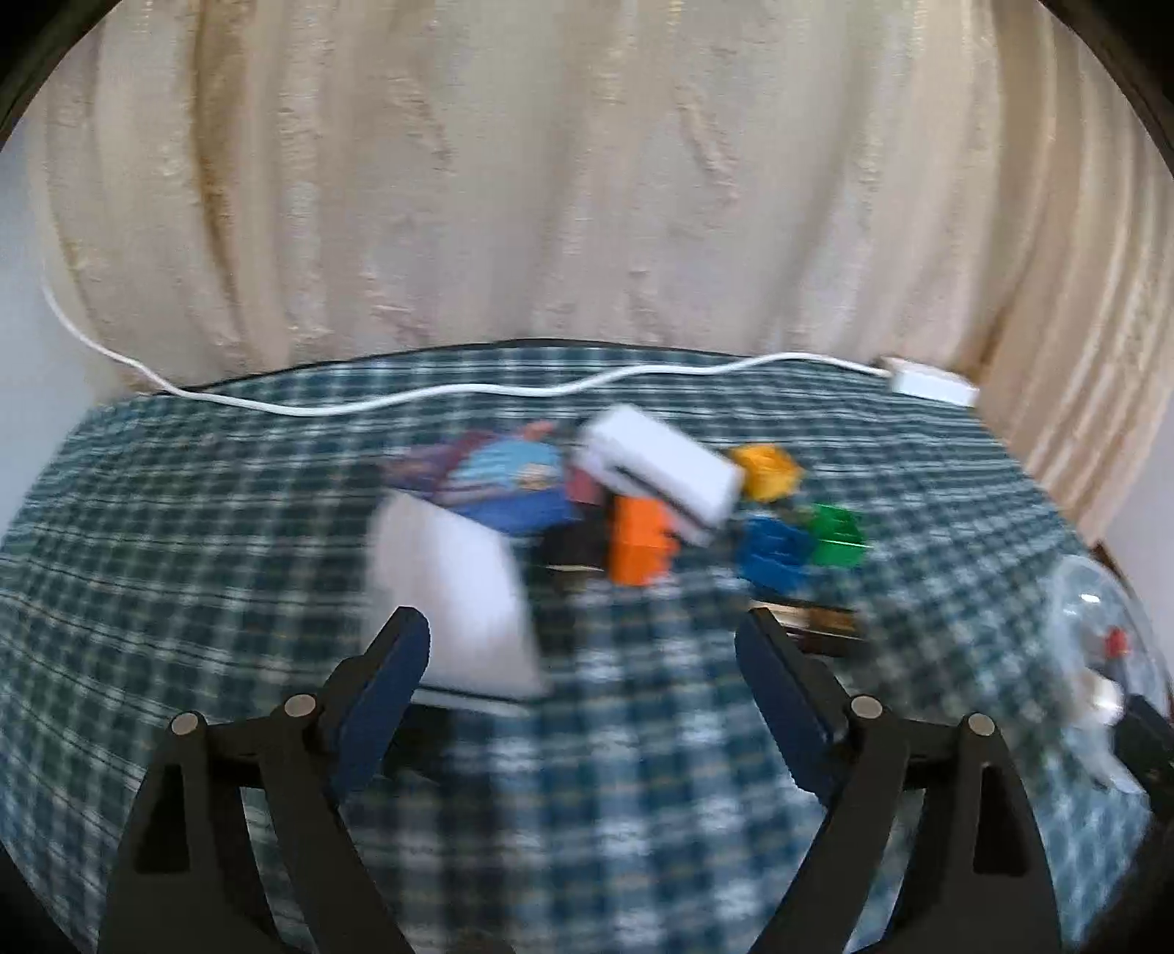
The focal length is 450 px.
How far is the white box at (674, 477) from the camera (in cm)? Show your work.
Real size ≈ 9.1 cm
Endpoints: (588, 422), (730, 514)
Apparent size = √((730 - 588)² + (514 - 422)²) = 169 px
Distance = focal length × real size / apparent size = 450 × 9.1 / 169 = 24.2 cm
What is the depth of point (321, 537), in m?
0.225
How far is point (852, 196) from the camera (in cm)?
29.4
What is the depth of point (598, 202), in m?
0.311
